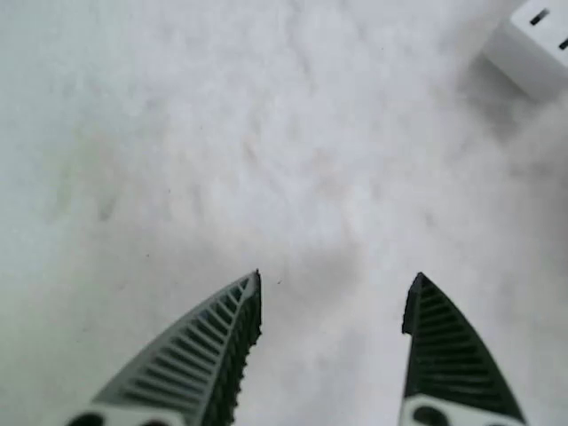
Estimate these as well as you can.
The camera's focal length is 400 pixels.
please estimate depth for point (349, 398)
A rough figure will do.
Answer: Approximately 15 centimeters.
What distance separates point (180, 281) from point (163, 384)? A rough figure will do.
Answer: Approximately 9 centimeters.
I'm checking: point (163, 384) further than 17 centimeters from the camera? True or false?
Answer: False.
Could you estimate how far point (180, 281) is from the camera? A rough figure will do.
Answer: Approximately 17 centimeters.
